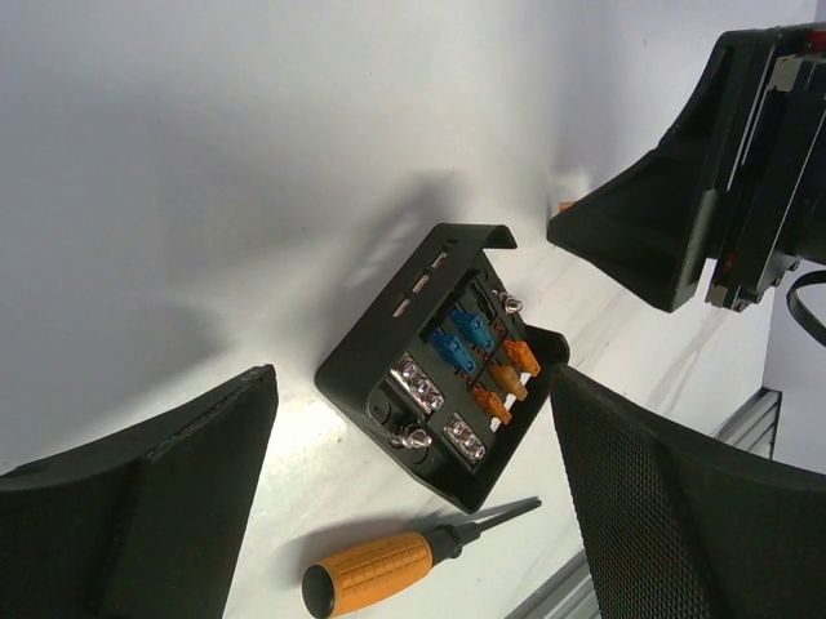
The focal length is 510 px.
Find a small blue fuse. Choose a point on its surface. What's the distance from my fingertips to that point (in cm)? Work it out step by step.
Where the fingertips would meet: pixel (392, 372), depth ≈ 15.0 cm
Small blue fuse: pixel (469, 323), depth ≈ 18.4 cm
Ahead = object depth − fingertip depth = 18.4 − 15.0 = 3.4 cm
Right of the fingertips ≈ 2.7 cm
Down from the fingertips ≈ -1.4 cm
Distance = √(ahead² + right² + down²) = √(3.4² + 2.7² + (-1.4)²) = 4.6 cm
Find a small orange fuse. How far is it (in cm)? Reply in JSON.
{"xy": [520, 353], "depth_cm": 20.9}
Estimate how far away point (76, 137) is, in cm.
12.5
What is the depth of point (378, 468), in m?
0.21
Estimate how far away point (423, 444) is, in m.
0.19
